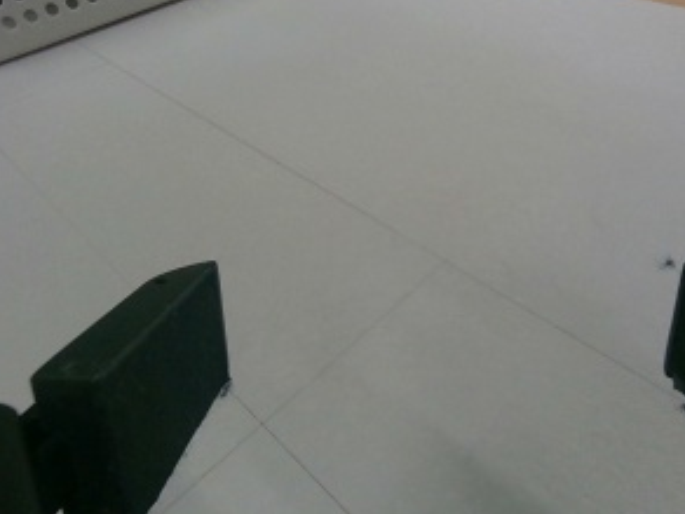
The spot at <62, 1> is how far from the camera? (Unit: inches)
About 15.3 inches
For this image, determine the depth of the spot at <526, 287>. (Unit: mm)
About 191 millimeters
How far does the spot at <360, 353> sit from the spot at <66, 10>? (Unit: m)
About 0.367 meters
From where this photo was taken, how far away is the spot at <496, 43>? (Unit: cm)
About 33.2 centimeters
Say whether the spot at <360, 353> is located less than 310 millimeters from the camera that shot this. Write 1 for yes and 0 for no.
1
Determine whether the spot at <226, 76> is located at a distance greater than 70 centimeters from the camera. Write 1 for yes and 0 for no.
0
